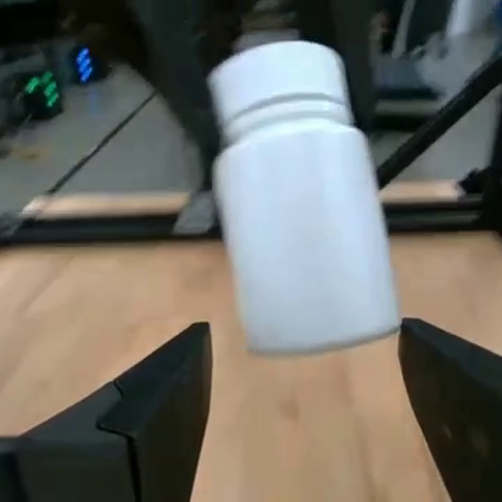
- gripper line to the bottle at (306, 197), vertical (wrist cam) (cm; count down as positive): -3
